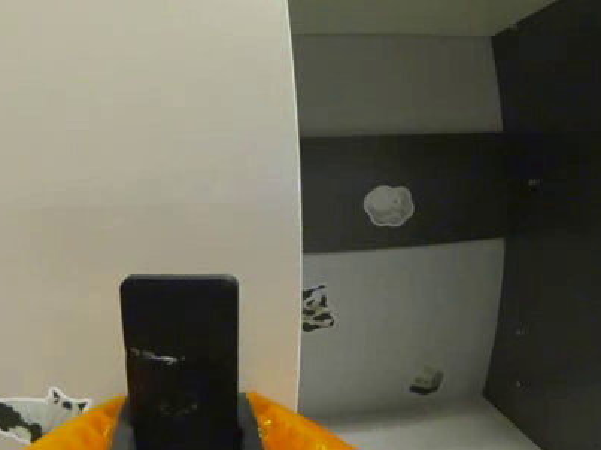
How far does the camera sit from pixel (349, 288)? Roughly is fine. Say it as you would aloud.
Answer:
forty-five centimetres
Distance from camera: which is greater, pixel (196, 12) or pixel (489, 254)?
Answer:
pixel (489, 254)
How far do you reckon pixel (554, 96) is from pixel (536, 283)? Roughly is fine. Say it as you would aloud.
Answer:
nineteen centimetres
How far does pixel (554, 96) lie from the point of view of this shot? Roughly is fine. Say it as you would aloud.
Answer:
thirty-five centimetres
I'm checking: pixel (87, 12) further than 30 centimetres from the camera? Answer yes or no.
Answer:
no
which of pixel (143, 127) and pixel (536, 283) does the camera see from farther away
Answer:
pixel (536, 283)
